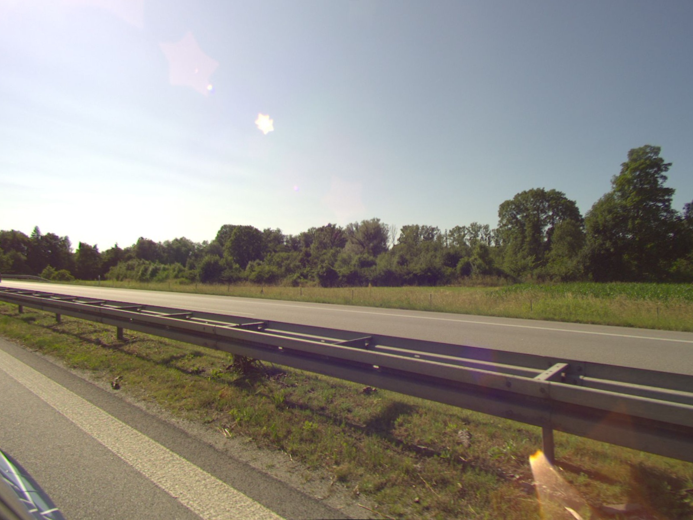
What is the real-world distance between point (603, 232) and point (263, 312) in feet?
160

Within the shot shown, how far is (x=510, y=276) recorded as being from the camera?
182 ft

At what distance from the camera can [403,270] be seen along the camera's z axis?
2363 inches

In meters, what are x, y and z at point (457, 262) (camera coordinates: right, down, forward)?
(15.35, 0.31, 59.55)

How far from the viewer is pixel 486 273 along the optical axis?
55313 mm

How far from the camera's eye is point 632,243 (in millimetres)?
48033

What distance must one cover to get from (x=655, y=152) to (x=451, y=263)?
27.2 meters

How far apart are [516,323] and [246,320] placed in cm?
814

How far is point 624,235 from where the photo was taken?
48.8 m

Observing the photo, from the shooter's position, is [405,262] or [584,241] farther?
[405,262]

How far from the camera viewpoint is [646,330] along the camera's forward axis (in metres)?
11.8

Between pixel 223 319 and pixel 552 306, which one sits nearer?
pixel 223 319

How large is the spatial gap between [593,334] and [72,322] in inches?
513

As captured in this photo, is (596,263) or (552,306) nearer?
(552,306)

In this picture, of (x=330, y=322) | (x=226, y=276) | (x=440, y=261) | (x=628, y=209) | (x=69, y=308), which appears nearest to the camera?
(x=69, y=308)

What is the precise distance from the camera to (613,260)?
49.9 metres

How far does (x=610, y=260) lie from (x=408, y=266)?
24763 millimetres

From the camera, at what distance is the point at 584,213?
2118 inches

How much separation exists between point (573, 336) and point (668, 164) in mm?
52074

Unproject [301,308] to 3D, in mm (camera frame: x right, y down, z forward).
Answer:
(-1868, 1994, 18179)

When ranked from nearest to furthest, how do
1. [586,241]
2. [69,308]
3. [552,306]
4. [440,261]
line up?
[69,308] < [552,306] < [586,241] < [440,261]

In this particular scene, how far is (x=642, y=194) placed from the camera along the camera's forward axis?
47973 mm

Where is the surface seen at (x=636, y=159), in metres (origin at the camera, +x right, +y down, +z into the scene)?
(34.15, -11.46, 49.99)
